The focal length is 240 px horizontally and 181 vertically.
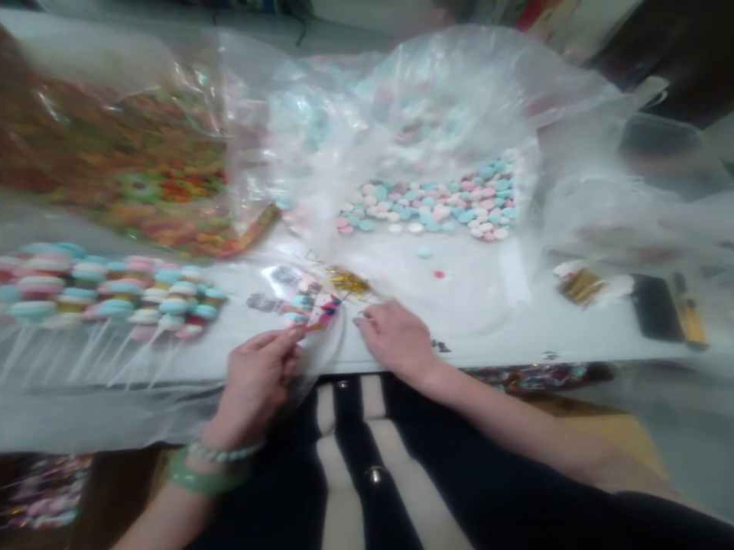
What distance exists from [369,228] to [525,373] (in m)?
0.616

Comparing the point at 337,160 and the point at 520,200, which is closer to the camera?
the point at 337,160

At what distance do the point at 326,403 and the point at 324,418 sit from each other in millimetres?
28

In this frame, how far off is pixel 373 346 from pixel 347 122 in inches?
17.66

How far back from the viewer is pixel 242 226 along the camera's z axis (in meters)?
0.381

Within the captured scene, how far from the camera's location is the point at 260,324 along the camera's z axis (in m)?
0.360

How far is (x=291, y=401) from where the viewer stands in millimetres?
286

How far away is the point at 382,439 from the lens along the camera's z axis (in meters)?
0.216

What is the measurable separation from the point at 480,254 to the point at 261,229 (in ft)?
1.330

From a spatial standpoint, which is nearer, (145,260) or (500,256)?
(145,260)

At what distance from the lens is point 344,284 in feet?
1.332

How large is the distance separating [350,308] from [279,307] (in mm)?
109

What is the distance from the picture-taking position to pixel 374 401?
292mm

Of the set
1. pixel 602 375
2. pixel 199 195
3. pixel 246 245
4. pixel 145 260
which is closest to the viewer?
pixel 145 260

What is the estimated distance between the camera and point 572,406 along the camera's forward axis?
0.668 meters

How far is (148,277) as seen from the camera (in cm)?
31.2

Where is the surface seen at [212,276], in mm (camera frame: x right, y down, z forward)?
(-244, 3, 383)

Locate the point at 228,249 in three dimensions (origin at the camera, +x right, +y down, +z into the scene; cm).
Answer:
(-21.9, -5.2, 38.6)

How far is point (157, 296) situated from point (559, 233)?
0.641 metres

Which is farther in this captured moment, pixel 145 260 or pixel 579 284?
pixel 579 284

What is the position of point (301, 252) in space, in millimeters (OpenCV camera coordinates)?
(-113, -51, 419)

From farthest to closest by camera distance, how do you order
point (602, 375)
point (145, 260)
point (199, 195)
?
point (602, 375)
point (199, 195)
point (145, 260)

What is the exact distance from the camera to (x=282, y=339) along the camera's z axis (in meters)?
0.289
